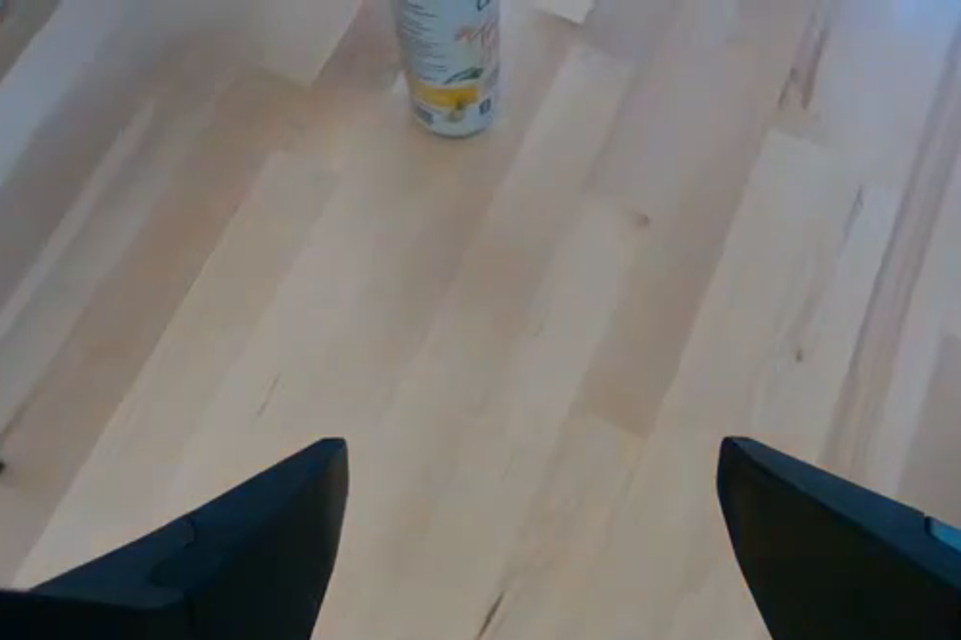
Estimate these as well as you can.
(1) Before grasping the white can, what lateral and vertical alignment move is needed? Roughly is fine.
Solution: Left 1 inch, up 4 inches.
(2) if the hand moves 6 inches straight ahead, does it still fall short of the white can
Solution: Yes.
